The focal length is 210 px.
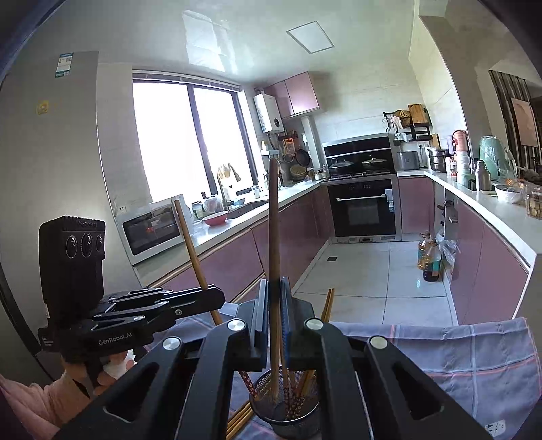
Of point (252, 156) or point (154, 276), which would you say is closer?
point (154, 276)

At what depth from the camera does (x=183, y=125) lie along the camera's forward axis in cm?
157.9

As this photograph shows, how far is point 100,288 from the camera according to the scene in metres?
0.146

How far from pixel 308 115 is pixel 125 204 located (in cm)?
249.4

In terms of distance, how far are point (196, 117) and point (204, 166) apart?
522 mm

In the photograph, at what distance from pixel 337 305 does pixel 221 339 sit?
61.77 inches

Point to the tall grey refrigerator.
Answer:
[64,64]

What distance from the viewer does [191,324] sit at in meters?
0.477

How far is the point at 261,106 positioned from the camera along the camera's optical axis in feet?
7.368

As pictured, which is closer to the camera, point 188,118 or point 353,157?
point 188,118

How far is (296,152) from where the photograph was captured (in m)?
2.739

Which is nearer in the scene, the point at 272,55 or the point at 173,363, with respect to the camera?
the point at 173,363

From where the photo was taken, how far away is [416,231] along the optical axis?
1924 millimetres

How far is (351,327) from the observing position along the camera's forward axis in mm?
351

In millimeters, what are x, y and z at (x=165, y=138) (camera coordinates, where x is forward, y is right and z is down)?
(1431, -890, -797)

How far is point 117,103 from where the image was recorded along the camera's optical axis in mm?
921

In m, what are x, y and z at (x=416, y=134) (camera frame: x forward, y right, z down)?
(1.910, 1.804, -1.243)

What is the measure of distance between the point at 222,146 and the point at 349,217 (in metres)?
1.641
